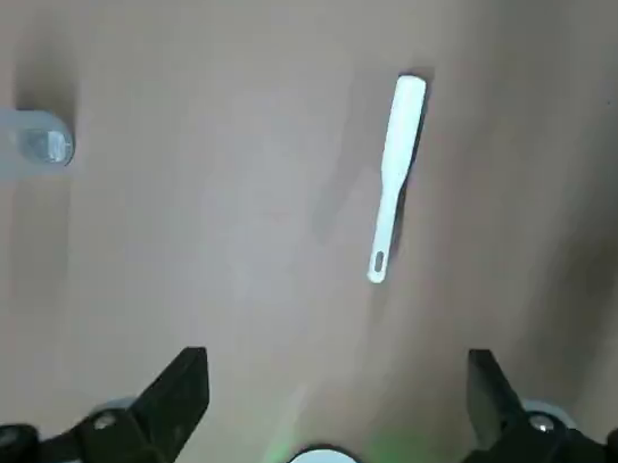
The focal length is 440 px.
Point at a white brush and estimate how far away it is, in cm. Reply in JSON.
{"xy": [405, 113], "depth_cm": 58.1}
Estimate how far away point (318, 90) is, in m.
0.623
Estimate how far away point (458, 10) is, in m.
0.600
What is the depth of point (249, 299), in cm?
68.7
